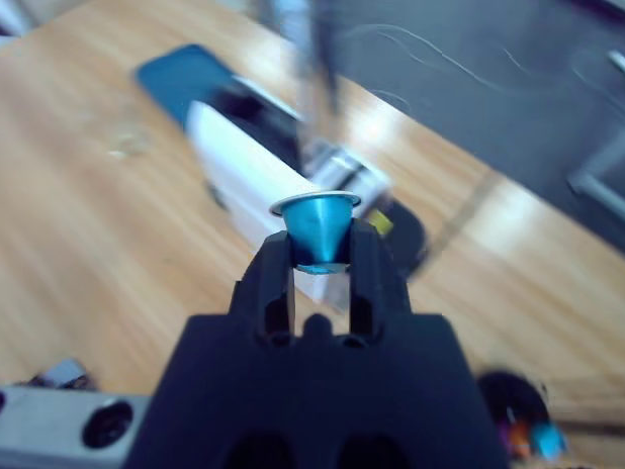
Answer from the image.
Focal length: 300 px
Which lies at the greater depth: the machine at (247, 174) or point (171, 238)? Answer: Point (171, 238)
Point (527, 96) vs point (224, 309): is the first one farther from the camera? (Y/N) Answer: Y
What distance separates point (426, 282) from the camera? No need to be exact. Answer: 457 mm
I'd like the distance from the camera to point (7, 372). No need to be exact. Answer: 377 mm
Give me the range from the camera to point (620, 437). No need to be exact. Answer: 363 mm
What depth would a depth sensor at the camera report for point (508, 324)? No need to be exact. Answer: 431 mm
